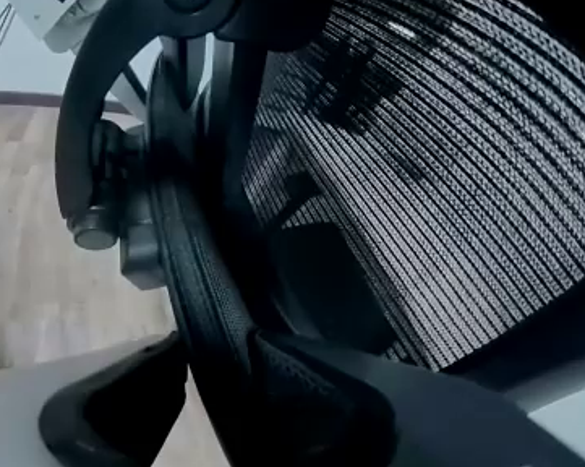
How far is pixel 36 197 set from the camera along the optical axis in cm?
69.5

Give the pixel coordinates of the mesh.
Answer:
(459, 151)

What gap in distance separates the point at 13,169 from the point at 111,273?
77.0 cm

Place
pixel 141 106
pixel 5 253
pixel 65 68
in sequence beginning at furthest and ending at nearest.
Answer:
pixel 65 68 → pixel 5 253 → pixel 141 106

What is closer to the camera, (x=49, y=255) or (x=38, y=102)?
(x=49, y=255)

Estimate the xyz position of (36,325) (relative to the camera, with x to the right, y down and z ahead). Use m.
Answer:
(-0.832, 0.353, 0.521)

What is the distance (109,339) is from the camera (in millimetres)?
674

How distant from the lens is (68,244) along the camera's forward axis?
72.2 cm

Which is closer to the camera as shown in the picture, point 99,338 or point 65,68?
point 99,338

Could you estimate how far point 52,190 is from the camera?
759 millimetres

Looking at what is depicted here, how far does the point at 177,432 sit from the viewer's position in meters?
0.650

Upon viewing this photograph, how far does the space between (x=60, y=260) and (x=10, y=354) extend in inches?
15.88

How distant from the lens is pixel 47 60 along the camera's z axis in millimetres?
757

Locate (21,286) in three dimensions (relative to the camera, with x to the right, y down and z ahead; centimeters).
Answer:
(-93.9, 22.9, 53.1)

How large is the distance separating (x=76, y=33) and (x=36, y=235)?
1049 mm

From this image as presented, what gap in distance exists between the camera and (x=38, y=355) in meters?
0.483

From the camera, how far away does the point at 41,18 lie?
0.058 metres

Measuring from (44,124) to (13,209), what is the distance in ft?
2.227
